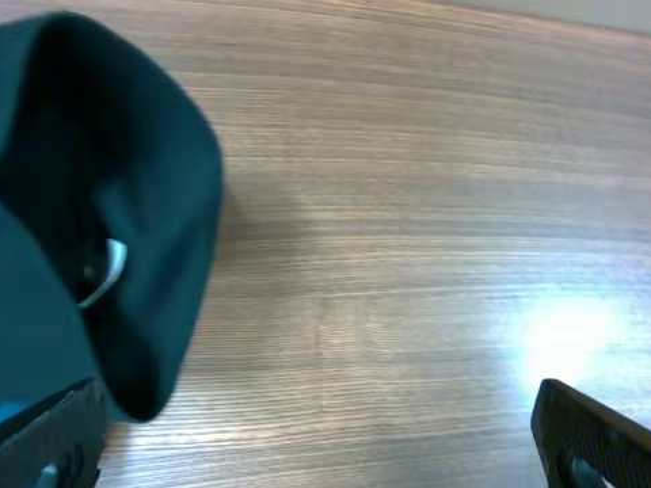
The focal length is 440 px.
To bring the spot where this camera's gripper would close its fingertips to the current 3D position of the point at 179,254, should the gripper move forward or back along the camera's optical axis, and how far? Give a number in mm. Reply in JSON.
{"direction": "forward", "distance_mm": 93}

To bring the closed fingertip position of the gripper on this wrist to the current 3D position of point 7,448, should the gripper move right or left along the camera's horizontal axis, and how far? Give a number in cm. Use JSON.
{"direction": "left", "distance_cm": 4.7}

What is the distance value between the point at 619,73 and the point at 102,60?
0.49m

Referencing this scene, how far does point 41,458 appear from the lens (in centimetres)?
7.4

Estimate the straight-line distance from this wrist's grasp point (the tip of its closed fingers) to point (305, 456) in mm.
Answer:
235

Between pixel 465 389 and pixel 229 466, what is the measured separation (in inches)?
7.12

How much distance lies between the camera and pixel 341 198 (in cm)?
35.2

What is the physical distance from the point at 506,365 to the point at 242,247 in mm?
227

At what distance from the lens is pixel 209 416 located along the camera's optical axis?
29.4 centimetres

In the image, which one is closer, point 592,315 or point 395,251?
point 395,251

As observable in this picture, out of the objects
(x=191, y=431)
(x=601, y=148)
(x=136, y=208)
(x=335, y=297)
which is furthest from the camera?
(x=601, y=148)

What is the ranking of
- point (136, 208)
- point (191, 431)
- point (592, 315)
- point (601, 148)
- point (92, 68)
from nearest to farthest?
point (92, 68)
point (136, 208)
point (191, 431)
point (592, 315)
point (601, 148)

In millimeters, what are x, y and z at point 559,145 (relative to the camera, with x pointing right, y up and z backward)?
(219, 92, -411)

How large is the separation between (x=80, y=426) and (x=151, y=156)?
0.13m

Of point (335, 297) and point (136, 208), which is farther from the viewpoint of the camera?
point (335, 297)

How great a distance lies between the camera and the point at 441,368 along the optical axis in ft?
1.10

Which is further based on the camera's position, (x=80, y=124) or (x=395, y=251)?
(x=395, y=251)

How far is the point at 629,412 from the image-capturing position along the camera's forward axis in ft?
1.19

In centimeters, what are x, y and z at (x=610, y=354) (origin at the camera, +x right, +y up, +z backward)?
(24.2, -9.4, -37.1)

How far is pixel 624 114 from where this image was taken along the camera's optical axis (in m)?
0.44

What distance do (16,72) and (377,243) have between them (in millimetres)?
256

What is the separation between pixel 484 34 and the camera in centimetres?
42.3

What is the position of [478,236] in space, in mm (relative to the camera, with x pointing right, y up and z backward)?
(128, 6, -370)

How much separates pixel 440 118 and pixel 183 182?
27.1cm

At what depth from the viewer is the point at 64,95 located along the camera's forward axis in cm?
16.6

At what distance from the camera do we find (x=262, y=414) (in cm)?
30.2

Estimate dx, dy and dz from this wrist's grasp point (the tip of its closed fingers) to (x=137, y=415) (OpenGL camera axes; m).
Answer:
(-0.075, -0.036, -0.082)
